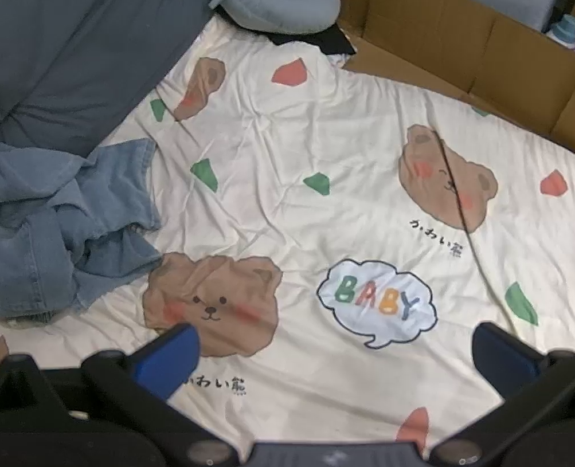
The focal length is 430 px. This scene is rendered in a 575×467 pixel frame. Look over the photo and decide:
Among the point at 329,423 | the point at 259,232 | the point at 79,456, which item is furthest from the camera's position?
the point at 259,232

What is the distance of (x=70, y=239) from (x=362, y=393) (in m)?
0.464

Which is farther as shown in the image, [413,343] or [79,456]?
[413,343]

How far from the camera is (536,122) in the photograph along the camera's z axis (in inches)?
29.35

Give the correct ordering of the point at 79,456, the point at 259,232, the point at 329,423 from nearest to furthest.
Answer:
the point at 79,456 < the point at 329,423 < the point at 259,232

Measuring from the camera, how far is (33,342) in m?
0.548

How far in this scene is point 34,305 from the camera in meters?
0.529

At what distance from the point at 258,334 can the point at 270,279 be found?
0.279 ft

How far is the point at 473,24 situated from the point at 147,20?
0.628 metres

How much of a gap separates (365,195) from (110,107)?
0.496m

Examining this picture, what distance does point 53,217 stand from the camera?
0.542 m

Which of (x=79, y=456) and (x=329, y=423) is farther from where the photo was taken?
(x=329, y=423)

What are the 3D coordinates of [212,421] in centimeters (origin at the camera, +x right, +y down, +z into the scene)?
(-10.2, 24.6, 51.4)

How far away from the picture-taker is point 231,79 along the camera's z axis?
0.769 meters

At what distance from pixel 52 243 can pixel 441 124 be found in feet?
2.286

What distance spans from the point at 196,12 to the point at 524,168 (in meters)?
0.700

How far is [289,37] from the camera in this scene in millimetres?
796

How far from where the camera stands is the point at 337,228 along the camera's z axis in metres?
0.658

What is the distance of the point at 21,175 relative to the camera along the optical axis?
1.758 feet

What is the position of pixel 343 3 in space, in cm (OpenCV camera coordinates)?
(11.8, -52.5, 86.0)

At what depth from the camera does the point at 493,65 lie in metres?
0.738

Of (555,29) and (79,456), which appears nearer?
(79,456)

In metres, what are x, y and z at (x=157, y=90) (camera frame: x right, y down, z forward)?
(-0.265, -0.281, 0.787)
